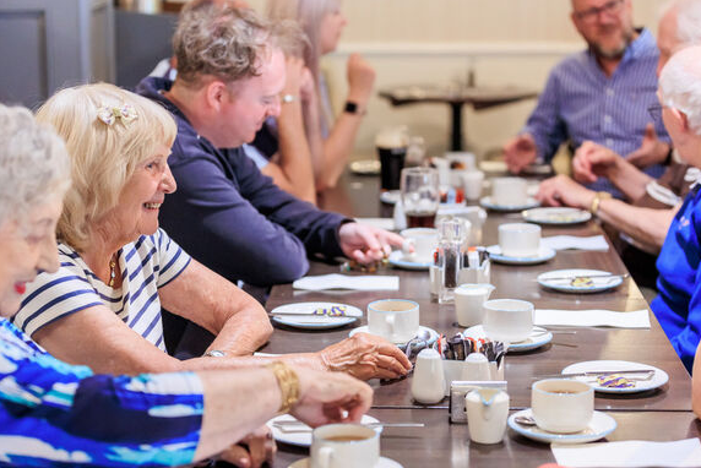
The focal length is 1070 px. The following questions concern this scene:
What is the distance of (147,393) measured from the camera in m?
1.25

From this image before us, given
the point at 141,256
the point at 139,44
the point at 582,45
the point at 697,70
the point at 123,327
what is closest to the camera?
the point at 123,327

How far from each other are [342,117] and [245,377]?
3049mm

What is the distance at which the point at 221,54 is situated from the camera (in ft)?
8.46

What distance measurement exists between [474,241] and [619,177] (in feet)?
4.01

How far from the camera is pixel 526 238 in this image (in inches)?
108

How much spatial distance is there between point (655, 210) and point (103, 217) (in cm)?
201

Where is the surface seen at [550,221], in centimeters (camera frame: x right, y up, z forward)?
(61, 4, 325)

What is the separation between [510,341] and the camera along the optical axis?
197cm

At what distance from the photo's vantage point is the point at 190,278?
7.38ft

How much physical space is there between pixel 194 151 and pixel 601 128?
2.68 metres

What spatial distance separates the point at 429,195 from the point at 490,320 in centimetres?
116

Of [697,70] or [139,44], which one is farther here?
[139,44]

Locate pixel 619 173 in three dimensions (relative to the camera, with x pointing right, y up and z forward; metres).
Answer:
(1.01, 0.23, 4.01)

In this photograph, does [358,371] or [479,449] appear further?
[358,371]

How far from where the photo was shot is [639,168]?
4.30 meters

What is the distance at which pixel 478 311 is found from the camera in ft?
6.97

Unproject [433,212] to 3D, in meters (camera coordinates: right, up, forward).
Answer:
(0.24, 0.06, 3.07)

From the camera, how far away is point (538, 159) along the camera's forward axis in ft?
15.4

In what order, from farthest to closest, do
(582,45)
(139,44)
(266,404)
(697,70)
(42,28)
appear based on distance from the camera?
(582,45) > (139,44) > (42,28) > (697,70) > (266,404)

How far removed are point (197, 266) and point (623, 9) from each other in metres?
2.99

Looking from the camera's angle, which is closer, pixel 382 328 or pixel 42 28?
pixel 382 328

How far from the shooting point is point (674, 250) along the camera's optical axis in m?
2.59
